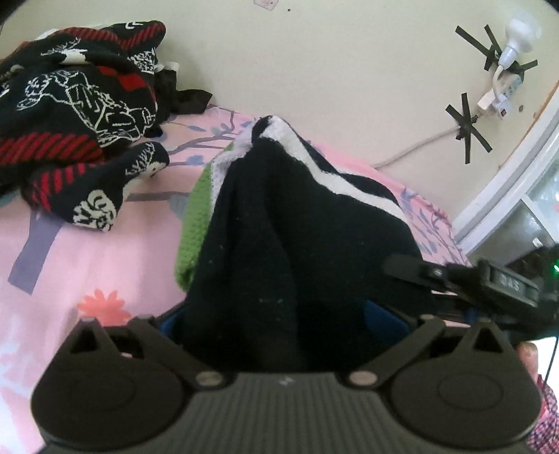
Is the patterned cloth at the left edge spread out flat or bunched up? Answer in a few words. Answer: Bunched up
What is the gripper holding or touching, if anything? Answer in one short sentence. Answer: The gripper is up against a bunched dark cloth with a white stripe.
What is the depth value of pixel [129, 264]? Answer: 143 mm.
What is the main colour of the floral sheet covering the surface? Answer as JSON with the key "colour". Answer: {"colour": "pink"}
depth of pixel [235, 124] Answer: 398 mm.
